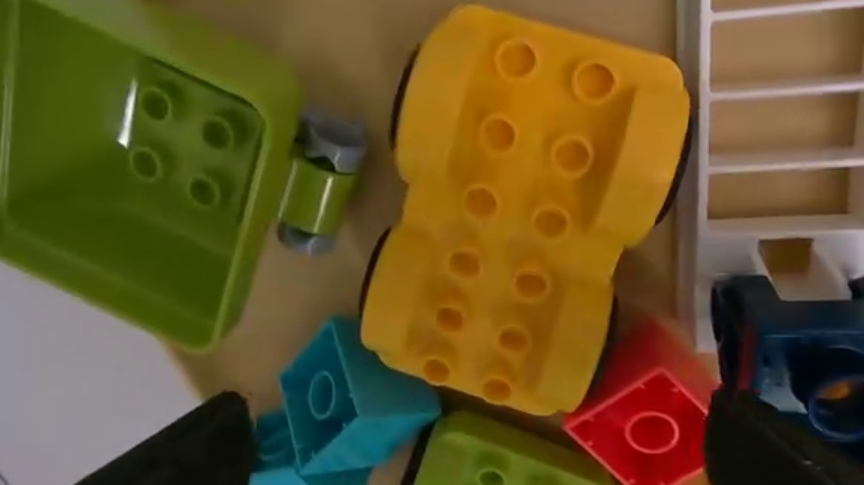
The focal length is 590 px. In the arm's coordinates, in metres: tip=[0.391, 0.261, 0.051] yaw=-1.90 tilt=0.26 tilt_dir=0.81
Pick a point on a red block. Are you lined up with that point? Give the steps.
Red block: pixel (643, 409)
Going straight down, the gripper lands at: (522, 302)
Gap right in the image ~ 0.029 m
Gap up in the image ~ -0.029 m
Image right, in the arm's axes = (cos(yaw), sin(yaw)) = (cos(-1.90), sin(-1.90)) = (-0.323, -0.946)
Image up, in the arm's axes = (-sin(yaw), cos(yaw)) = (0.946, -0.323)
Move = gap right * image right + gap up * image up = 0.029 * (-0.323, -0.946) + (-0.029) * (0.946, -0.323) = (-0.037, -0.018) m
Goal = tip + move = (0.391, 0.261) + (-0.037, -0.018) = (0.354, 0.243) m
Length of the move = sqrt((-0.037)**2 + (-0.018)**2) = 0.041 m
Lined up (within 0.02 m)? 0.041 >= 0.02, so no
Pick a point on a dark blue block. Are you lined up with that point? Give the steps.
Dark blue block: pixel (843, 369)
Going straight down, the gripper lands at: (522, 302)
Gap right in the image ~ 0.060 m
Gap up in the image ~ 0.004 m
Image right, in the arm's axes = (cos(yaw), sin(yaw)) = (cos(-1.90), sin(-1.90)) = (-0.323, -0.946)
Image up, in the arm's axes = (-sin(yaw), cos(yaw)) = (0.946, -0.323)
Move = gap right * image right + gap up * image up = 0.060 * (-0.323, -0.946) + 0.004 * (0.946, -0.323) = (-0.016, -0.058) m
Goal = tip + move = (0.391, 0.261) + (-0.016, -0.058) = (0.375, 0.203) m
Length of the move = sqrt((-0.016)**2 + (-0.058)**2) = 0.060 m
Lined up (within 0.02 m)? 0.060 >= 0.02, so no
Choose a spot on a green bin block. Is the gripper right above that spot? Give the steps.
Green bin block: pixel (136, 160)
Going straight down, the gripper lands at: (522, 302)
Gap right in the image ~ -0.092 m
Gap up in the image ~ 0.029 m
Image right, in the arm's axes = (cos(yaw), sin(yaw)) = (cos(-1.90), sin(-1.90)) = (-0.323, -0.946)
Image up, in the arm's axes = (-sin(yaw), cos(yaw)) = (0.946, -0.323)
Move = gap right * image right + gap up * image up = -0.092 * (-0.323, -0.946) + 0.029 * (0.946, -0.323) = (0.057, 0.078) m
Goal = tip + move = (0.391, 0.261) + (0.057, 0.078) = (0.448, 0.339) m
Length of the move = sqrt(0.057**2 + 0.078**2) = 0.097 m
Lined up (within 0.02 m)? 0.097 >= 0.02, so no
